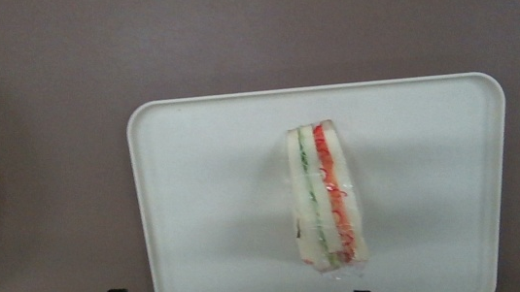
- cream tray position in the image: <211, 188>
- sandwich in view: yes
